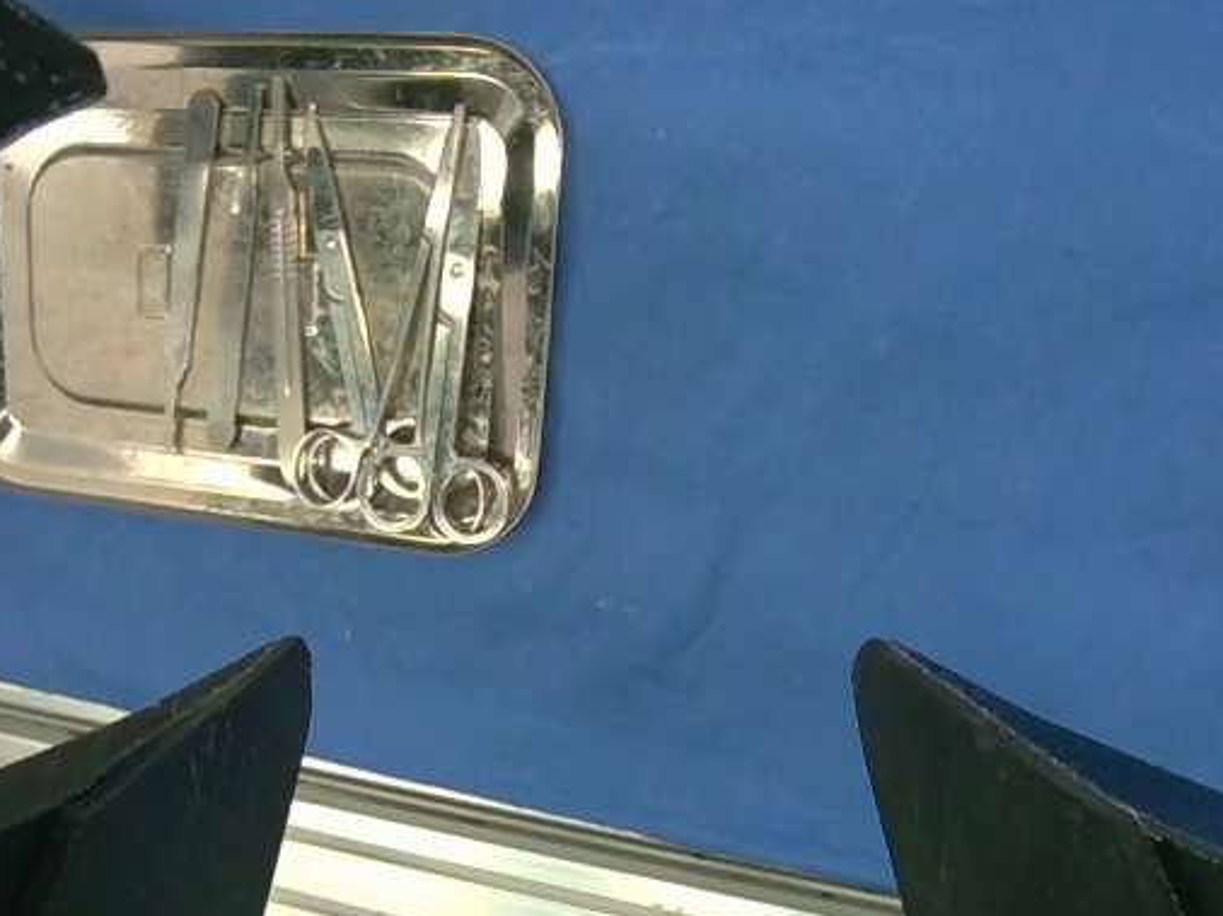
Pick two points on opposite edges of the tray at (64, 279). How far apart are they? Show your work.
Actual span ≈ 16.4 cm
Edge pixels: (219, 515), (253, 38)
Span in pixels = sqrt((253 - 219)^2 + (515 - 38)^2) = 478 px
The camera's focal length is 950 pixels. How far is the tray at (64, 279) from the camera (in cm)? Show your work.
Distance = focal length * actual span / span in pixels = 950 * 16.4 / 478 = 32.6 cm
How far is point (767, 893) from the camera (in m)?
0.336
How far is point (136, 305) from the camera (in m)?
0.347
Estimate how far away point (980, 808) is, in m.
0.102
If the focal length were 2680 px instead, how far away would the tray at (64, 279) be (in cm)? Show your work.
Distance = focal length * actual span / span in pixels = 2680 * 16.4 / 478 = 91.9 cm
